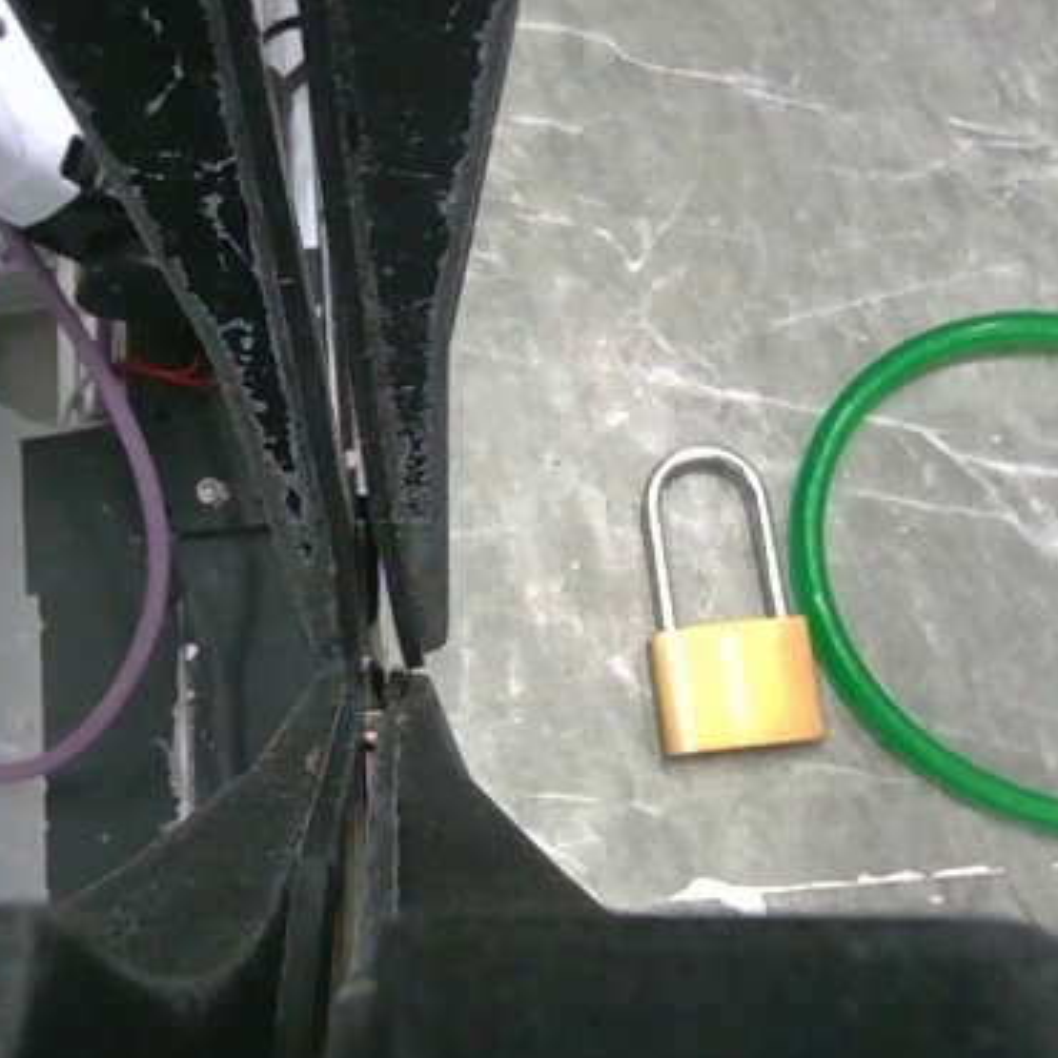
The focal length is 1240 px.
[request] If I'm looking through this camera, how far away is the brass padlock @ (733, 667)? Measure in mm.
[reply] 441 mm
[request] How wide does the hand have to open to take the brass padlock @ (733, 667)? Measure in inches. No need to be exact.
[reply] 2 in
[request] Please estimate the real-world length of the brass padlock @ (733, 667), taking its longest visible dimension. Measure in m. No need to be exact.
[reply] 0.12 m
